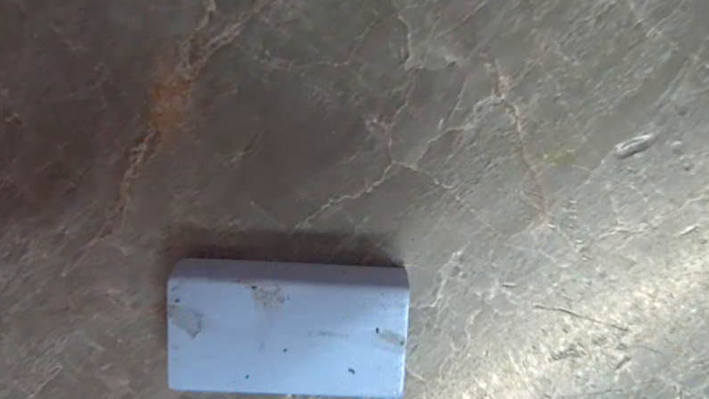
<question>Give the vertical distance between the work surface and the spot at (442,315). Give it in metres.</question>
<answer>Its height is 0.000 m.</answer>
